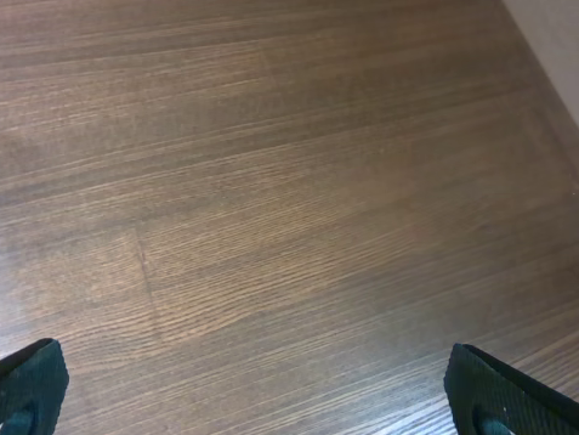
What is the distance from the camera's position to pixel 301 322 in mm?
333

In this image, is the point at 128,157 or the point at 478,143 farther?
the point at 478,143

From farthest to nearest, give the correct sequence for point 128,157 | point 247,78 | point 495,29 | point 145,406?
point 495,29 → point 247,78 → point 128,157 → point 145,406

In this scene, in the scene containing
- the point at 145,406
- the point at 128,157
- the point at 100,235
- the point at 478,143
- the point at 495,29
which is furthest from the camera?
the point at 495,29

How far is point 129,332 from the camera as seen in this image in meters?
0.297

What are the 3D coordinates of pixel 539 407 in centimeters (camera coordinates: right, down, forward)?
(4.1, 3.2, 6.9)

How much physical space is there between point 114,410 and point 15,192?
190 millimetres

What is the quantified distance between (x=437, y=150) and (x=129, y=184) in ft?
0.998

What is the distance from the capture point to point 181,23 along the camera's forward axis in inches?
15.12

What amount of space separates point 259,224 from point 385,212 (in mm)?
122

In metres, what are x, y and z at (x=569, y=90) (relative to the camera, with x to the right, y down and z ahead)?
(0.317, -0.144, 0.472)

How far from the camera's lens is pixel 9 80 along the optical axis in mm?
325

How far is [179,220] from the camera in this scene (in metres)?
0.330

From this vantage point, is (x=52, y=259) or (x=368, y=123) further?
(x=368, y=123)

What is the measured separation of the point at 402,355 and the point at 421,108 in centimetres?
24.9

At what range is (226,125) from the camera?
1.197 ft

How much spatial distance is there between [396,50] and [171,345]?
1.241 ft

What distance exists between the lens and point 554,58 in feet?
1.567

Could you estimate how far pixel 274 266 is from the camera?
34.0 cm

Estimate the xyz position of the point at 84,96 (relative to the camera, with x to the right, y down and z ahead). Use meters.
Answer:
(-0.185, -0.109, 0.339)

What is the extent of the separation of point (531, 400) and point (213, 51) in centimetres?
38.7

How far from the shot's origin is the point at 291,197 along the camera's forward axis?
362 millimetres

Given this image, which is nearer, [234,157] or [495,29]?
[234,157]
